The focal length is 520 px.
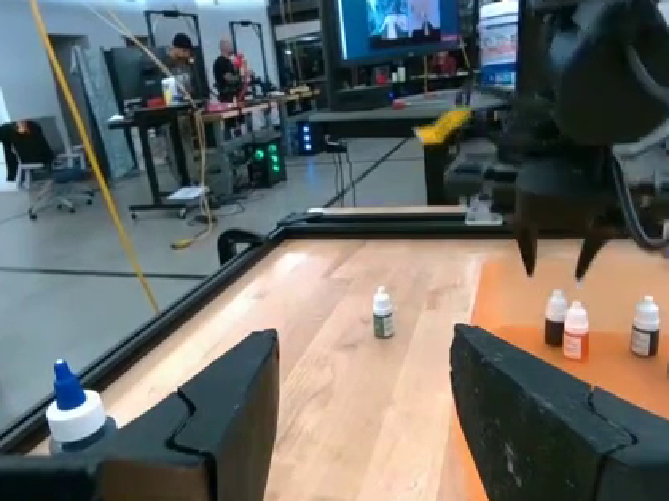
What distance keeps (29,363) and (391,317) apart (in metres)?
2.15

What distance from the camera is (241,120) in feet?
14.36

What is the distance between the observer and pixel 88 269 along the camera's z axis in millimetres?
3138

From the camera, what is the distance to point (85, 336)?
7.577 feet

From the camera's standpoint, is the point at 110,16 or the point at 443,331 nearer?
the point at 443,331

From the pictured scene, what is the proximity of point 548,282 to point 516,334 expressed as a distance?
0.12 metres

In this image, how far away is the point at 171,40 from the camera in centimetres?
462.5

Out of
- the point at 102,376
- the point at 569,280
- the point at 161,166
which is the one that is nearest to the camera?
the point at 102,376

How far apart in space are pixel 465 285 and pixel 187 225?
3.52 metres

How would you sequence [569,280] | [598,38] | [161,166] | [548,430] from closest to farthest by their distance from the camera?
[548,430], [598,38], [569,280], [161,166]

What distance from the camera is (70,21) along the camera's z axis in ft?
15.60

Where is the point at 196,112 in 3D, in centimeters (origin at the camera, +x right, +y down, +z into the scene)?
(-100.2, -100.4, 369.1)

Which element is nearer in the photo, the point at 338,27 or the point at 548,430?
the point at 548,430

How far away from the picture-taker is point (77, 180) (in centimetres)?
501.1

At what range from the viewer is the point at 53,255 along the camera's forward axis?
11.533 feet

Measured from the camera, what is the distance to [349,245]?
76.1cm

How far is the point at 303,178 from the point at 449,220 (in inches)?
151.71

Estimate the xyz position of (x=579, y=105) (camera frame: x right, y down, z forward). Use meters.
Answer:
(0.130, -0.078, 0.280)

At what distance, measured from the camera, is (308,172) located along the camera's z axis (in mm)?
4765

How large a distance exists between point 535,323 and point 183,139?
3.94 m

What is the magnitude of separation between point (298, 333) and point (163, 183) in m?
4.24

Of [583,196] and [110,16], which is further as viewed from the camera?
[110,16]

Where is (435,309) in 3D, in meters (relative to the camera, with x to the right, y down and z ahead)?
(0.104, 0.061, 0.540)
